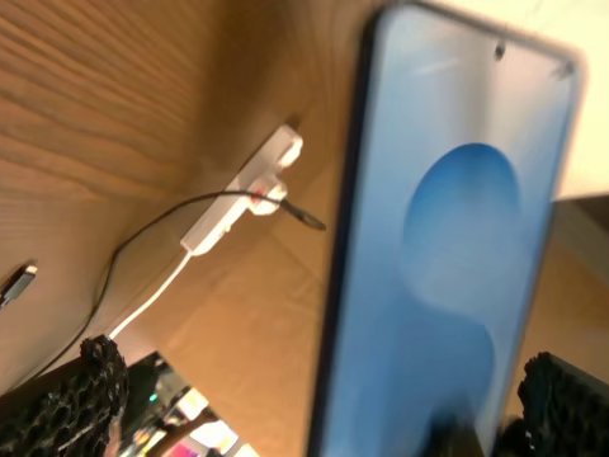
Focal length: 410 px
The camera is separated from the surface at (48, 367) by 522 millimeters.
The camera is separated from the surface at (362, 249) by 86 millimeters.
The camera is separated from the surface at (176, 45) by 263 millimeters.
